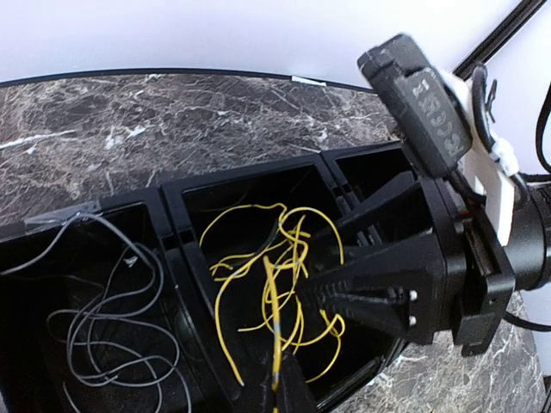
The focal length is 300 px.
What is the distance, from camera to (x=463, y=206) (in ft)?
0.41

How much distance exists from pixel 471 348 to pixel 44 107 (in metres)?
0.38

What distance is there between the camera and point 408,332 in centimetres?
12.3

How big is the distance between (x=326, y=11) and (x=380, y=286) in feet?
1.20

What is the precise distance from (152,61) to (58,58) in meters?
0.12

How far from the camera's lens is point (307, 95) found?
386 millimetres

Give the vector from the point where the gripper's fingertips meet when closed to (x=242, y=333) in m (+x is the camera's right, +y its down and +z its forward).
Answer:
(-0.022, 0.040, 0.114)

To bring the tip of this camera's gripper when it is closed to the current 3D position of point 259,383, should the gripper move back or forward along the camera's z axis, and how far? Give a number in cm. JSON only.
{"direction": "back", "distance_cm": 2.1}

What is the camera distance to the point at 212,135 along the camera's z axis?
28.9cm

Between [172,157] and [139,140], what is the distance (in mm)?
36

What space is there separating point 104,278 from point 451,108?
0.733 ft

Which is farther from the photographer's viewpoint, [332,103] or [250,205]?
[332,103]

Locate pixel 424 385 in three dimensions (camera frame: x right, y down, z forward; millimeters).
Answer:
(167, 191, 247)

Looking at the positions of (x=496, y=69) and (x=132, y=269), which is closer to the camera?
(x=132, y=269)

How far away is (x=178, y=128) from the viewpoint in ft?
0.91

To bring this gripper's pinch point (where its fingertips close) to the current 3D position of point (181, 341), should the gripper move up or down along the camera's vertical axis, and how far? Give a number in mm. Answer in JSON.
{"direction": "down", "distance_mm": 36}

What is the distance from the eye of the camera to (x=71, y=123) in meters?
0.23

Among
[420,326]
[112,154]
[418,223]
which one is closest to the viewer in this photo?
[420,326]

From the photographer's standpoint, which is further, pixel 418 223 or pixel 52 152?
pixel 52 152

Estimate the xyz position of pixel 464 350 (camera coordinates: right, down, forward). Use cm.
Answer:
(9.5, 6.9, 11.0)

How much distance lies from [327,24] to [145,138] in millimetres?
291

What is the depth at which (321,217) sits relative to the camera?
0.701 feet

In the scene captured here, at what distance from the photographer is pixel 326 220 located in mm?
204

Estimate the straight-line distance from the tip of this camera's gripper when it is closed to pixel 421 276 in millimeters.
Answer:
65

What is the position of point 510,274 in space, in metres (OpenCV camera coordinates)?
(0.093, 0.026, 0.085)

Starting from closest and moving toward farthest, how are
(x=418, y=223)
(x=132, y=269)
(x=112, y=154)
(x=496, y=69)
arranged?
1. (x=418, y=223)
2. (x=132, y=269)
3. (x=112, y=154)
4. (x=496, y=69)

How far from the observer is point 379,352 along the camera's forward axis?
0.18 m
